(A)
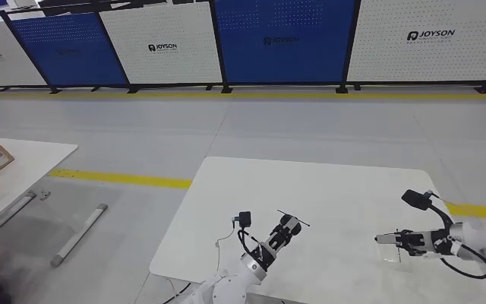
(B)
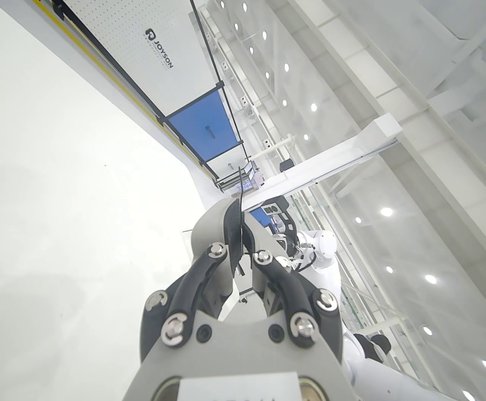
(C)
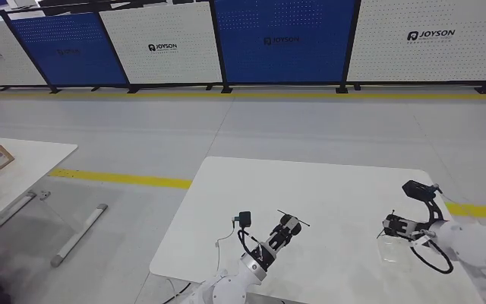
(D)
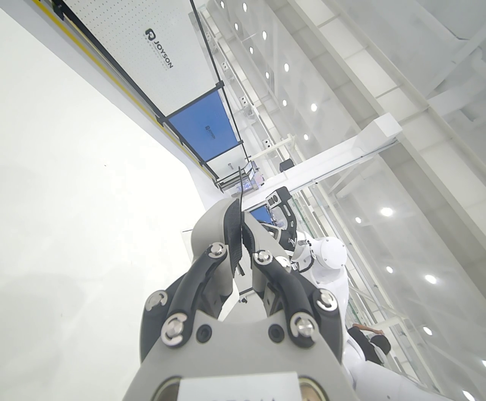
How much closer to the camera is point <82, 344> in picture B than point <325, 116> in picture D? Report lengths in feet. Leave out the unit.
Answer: 10.4
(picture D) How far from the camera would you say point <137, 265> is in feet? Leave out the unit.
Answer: 0.9
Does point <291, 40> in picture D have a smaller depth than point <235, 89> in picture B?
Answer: Yes
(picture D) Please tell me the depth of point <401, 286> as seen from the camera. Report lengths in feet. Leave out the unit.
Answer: 11.0
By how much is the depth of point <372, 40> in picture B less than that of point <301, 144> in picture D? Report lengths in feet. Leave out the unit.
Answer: 6.7
